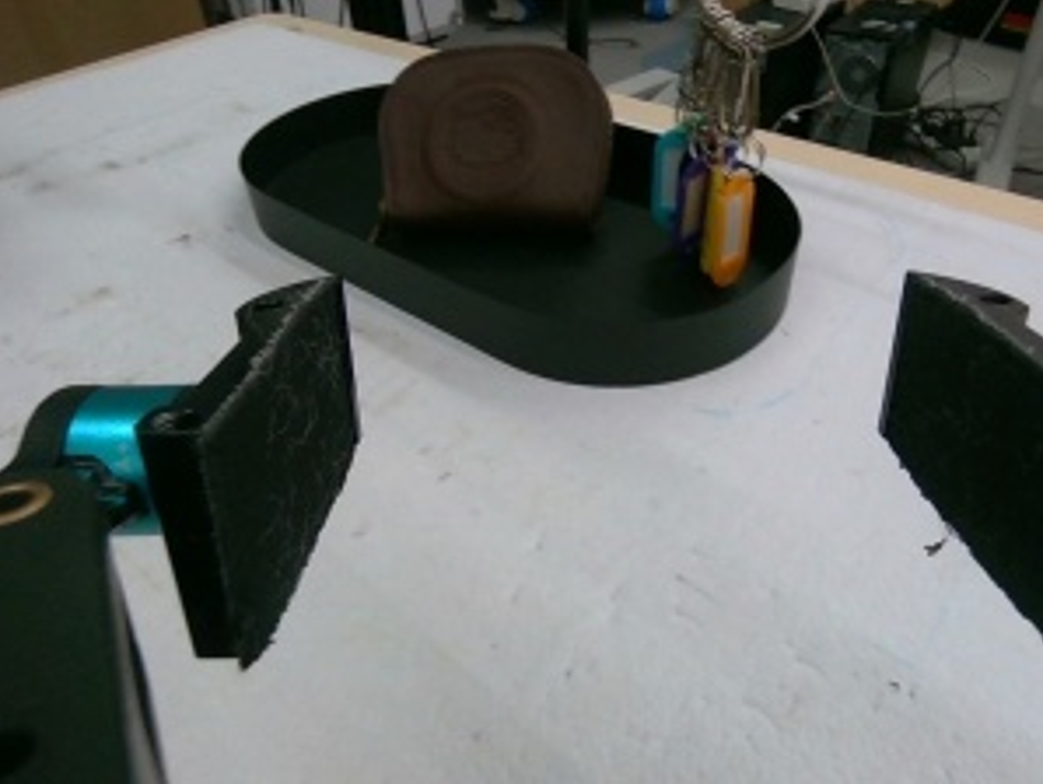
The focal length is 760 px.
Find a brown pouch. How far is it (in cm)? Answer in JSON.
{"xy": [495, 110], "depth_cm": 34.8}
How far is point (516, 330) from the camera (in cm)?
28.1
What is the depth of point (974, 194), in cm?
41.8
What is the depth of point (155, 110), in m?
0.520
